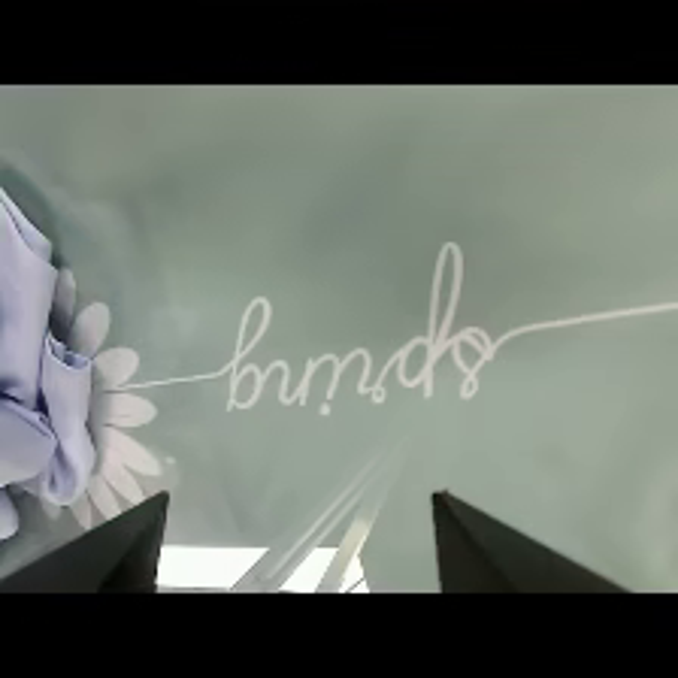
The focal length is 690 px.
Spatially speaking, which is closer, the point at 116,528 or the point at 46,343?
the point at 116,528

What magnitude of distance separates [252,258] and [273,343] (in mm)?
30

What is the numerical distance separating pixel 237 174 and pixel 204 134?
1.7 centimetres

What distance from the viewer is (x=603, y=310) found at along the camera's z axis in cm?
18.4

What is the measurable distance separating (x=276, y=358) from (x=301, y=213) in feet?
0.167

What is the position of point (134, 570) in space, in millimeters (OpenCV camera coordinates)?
(-38, 46, 166)

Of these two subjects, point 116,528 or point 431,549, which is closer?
point 116,528

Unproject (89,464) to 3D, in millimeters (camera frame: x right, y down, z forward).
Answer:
(-88, 38, 298)

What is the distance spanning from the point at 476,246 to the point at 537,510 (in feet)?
0.272

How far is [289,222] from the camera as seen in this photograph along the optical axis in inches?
8.59

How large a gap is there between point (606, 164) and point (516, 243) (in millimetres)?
29

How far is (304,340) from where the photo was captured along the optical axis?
0.231 m

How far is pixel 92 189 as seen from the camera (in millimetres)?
249

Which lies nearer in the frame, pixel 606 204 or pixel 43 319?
pixel 606 204

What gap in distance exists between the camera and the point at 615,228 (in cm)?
17.6

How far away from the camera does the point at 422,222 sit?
198 millimetres

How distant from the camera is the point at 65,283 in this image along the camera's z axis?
0.273 metres

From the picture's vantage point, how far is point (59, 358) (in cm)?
26.9

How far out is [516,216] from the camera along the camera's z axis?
0.186 meters

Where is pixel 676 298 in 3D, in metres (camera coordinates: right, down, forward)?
(0.096, -0.020, 0.175)

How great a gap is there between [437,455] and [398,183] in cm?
8.6
